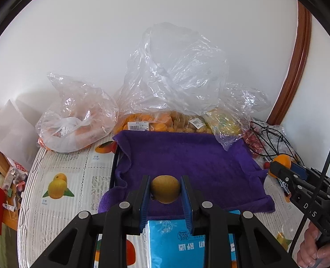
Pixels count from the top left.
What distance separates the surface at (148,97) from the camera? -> 18.1cm.
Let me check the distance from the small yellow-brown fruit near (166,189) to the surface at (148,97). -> 12.5cm.
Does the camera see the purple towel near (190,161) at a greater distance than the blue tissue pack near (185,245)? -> Yes.
